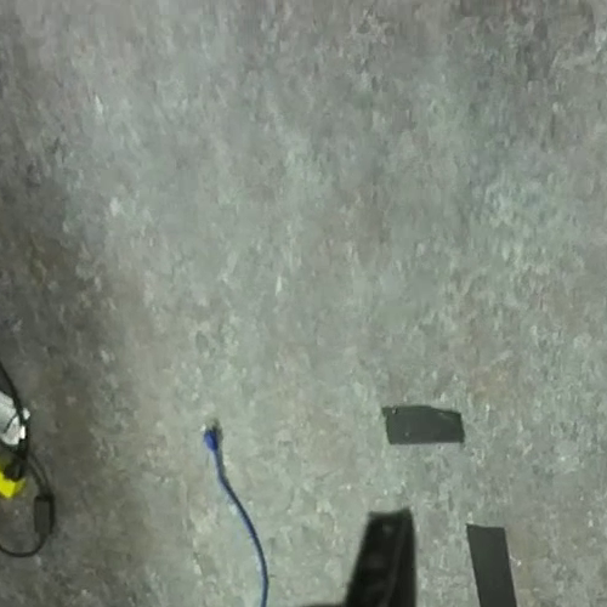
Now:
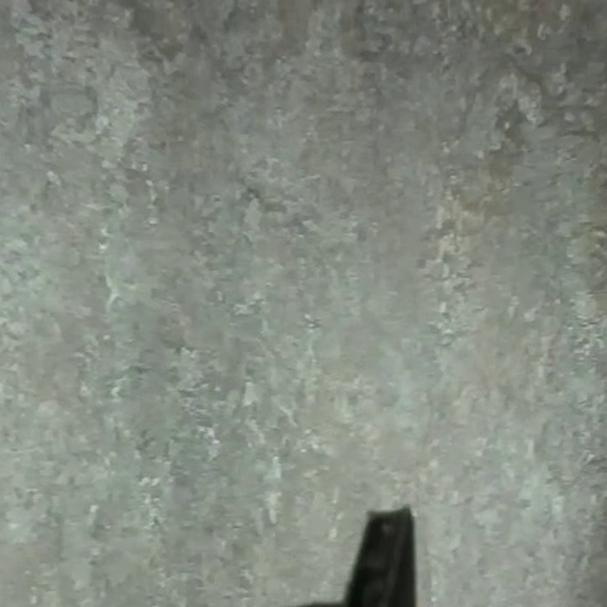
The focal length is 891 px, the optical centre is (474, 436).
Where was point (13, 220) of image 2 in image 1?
[525, 163]
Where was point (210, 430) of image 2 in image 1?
out of view
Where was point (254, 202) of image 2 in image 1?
out of view
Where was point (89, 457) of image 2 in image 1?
out of view
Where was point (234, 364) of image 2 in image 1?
out of view
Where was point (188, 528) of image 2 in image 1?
out of view
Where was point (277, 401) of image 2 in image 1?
out of view
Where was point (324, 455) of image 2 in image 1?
out of view
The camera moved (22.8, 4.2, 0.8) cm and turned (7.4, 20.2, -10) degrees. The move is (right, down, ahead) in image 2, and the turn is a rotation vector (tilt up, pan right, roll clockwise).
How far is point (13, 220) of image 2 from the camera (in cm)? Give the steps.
In image 1: (525, 163)
Lens distortion: small
Corrected for the turn = (525, 163) rotated by (-7.4, -20.2, 10) degrees = (246, 263)
Parallax in x = 246 - 13 = 233 px
Pixels from centre = 246 - 474 = -228 px
Depth = (focal length × move right - pixels from centre × move ahead) / parallax = (891 × 22.8 - (-228) × 0.8) / 233 = (20314.8 - (-182.4)) / 233 = 20497.2 / 233 = 88.0 cm
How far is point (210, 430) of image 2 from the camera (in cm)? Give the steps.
In image 1: out of view, so can't triangulate
Estimated depth ≈ 91.4 cm
